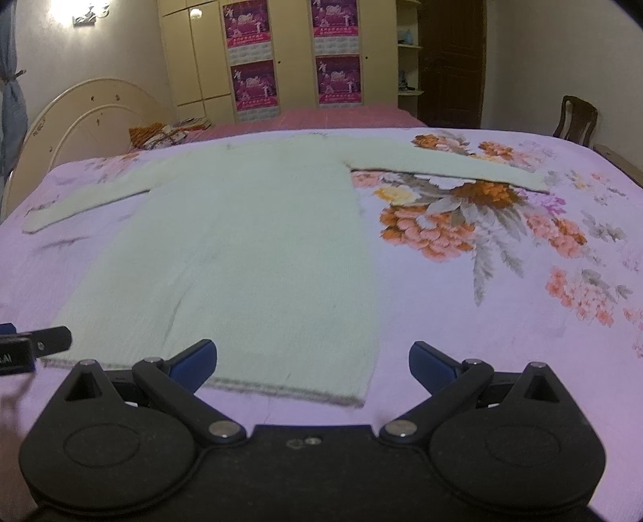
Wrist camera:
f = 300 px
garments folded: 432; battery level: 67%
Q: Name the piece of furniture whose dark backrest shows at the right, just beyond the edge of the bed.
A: It looks like a dark wooden chair.
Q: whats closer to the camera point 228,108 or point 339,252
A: point 339,252
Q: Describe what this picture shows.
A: A pale long-sleeved top is spread out flat on a bed with a floral sheet, with black gripper jaws in the foreground and cupboards and a door in the background.
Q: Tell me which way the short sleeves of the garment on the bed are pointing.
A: The garment has long sleeves, not short ones, and they are spread out to the left and right.
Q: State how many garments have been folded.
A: 432 garments
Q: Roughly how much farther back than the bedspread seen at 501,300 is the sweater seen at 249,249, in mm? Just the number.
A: 69
